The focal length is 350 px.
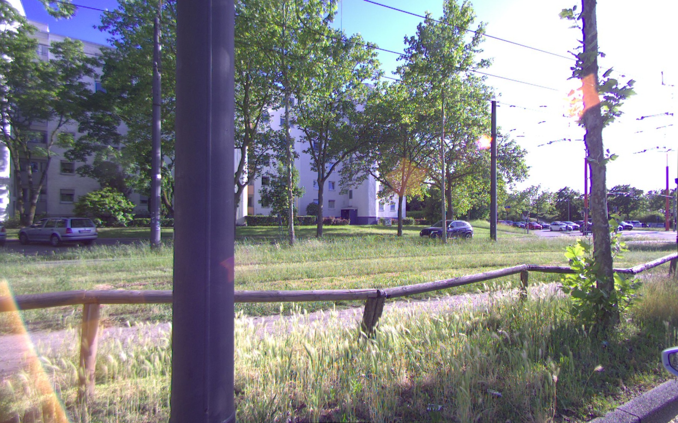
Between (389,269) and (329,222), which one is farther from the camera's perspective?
(329,222)

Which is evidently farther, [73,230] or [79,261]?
[73,230]

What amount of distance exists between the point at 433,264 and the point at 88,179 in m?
39.0

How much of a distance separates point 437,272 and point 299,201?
4236 cm

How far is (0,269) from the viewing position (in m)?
8.05

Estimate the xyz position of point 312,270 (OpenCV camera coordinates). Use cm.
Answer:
(-72, 134, 853)

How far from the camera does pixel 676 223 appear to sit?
2350 centimetres

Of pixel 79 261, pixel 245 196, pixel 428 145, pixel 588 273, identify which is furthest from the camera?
pixel 245 196

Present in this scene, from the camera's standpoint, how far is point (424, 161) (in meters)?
37.7

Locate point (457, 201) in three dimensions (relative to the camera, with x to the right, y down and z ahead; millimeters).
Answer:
(14489, -1527, 43486)

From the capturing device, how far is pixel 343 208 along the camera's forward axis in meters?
54.2

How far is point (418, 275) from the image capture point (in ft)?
26.3

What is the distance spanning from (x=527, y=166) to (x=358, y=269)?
29.6 metres

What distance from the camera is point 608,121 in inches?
175

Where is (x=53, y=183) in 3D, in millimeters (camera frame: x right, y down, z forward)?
(-28339, -2930, 34214)

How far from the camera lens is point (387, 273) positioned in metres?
8.37

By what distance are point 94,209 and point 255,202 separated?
18.0 meters

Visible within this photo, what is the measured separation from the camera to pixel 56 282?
21.4 feet

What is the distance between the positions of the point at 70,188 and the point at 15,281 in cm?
3493

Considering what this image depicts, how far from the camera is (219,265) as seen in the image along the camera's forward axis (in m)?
9.55

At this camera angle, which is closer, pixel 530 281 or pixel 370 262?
pixel 530 281

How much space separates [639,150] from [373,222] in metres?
29.7

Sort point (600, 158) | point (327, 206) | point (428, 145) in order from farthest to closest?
1. point (327, 206)
2. point (428, 145)
3. point (600, 158)
